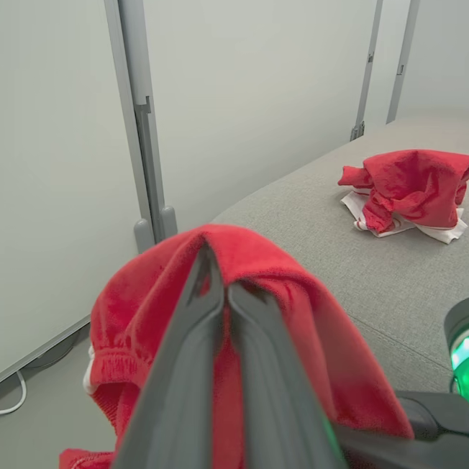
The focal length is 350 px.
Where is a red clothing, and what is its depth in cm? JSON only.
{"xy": [415, 180], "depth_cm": 46.4}
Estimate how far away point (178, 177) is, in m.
0.854
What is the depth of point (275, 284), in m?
0.086
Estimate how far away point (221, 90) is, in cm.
85.5
